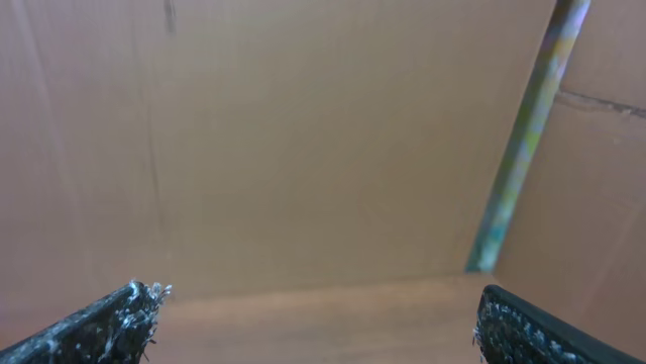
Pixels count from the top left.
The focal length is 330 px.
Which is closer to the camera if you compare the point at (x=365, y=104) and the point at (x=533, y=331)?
The point at (x=533, y=331), it seems.

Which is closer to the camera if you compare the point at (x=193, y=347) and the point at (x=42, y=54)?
The point at (x=42, y=54), it seems.

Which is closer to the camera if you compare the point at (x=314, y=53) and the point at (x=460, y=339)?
The point at (x=314, y=53), it seems.

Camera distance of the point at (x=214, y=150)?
I'd say 56.5 cm.

